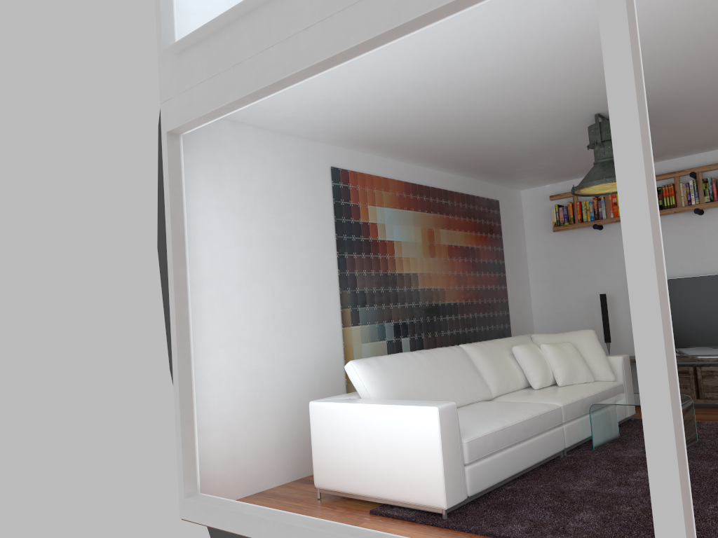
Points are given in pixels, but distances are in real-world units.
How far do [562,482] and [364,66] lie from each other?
2723 mm

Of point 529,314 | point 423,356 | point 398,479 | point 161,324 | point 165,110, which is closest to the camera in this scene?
point 398,479

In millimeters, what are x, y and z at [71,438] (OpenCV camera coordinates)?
(-2096, 1241, 4540)

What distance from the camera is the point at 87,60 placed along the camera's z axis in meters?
4.99

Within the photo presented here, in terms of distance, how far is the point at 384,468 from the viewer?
11.4ft

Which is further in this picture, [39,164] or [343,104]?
[39,164]

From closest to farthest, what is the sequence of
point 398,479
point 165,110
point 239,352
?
1. point 398,479
2. point 165,110
3. point 239,352

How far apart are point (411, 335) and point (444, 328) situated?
552mm

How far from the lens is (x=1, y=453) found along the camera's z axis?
13.3 ft

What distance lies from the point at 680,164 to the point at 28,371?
20.5ft

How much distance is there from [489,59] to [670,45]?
3.40ft

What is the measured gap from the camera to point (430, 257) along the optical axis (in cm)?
590

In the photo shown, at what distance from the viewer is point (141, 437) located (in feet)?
16.3

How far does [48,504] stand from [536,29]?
14.0 feet

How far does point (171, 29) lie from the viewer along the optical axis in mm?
3732

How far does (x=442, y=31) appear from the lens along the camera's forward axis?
10.3ft

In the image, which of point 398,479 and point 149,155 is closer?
point 398,479

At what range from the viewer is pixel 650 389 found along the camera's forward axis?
1873 millimetres

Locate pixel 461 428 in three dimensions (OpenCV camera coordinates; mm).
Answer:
(600, 932, 3632)

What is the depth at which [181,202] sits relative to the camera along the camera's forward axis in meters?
3.65

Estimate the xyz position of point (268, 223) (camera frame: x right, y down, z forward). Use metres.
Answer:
(-0.65, -0.33, 4.42)

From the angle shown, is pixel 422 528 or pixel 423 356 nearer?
pixel 422 528

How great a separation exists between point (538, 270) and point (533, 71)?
3.96m
